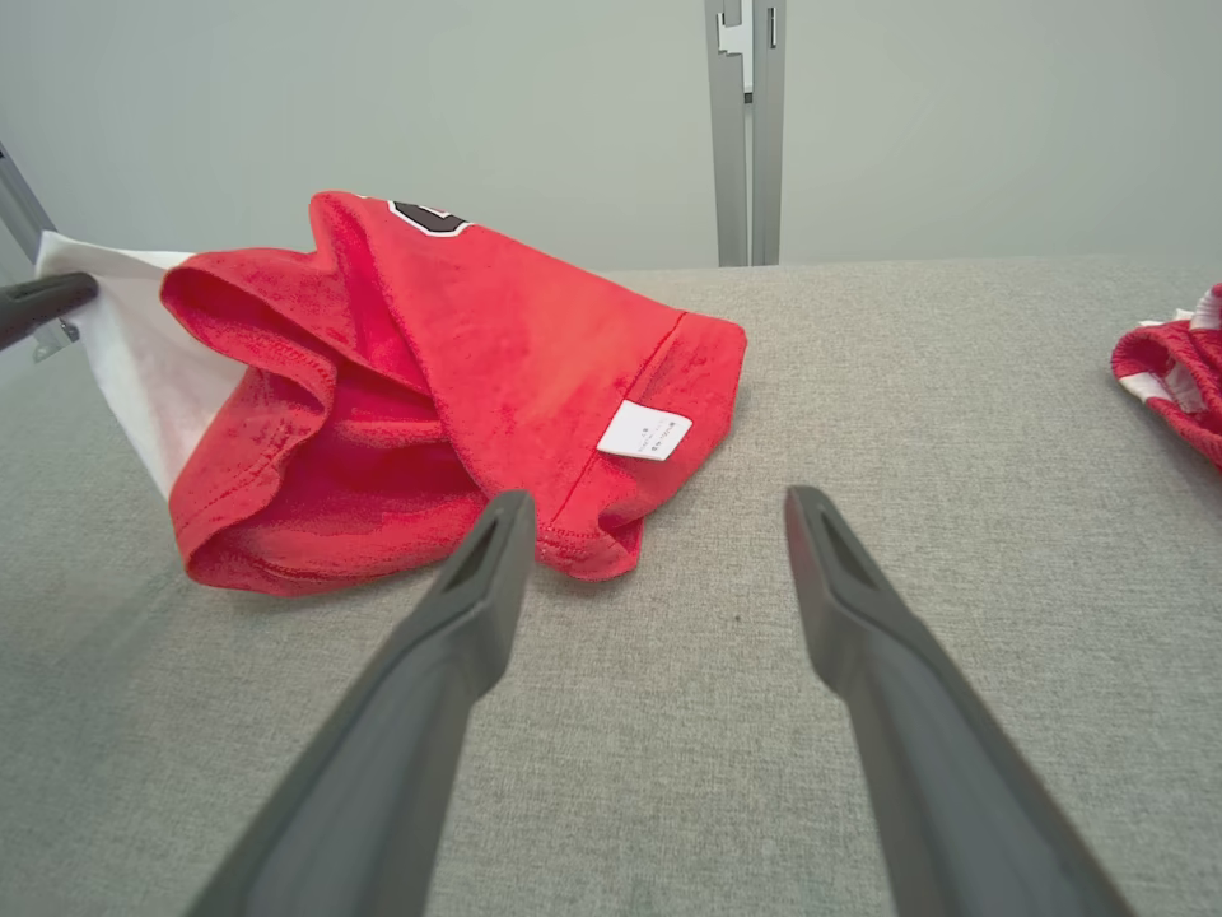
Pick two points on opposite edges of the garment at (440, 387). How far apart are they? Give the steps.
Real span ~ 25.4 cm
Opposite edges: (108, 403), (740, 373)
Apparent span = sqrt((740 - 108)**2 + (403 - 373)**2) = 633 px
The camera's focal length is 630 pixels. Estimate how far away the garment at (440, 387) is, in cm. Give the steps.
Distance from the camera = focal length * real span / apparent span = 630 * 25.4 / 633 = 25.3 cm
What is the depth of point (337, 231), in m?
0.29
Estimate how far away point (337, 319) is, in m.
0.25
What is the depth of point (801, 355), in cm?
34.6
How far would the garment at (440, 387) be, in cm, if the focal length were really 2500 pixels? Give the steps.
Distance from the camera = focal length * real span / apparent span = 2500 * 25.4 / 633 = 100.3 cm
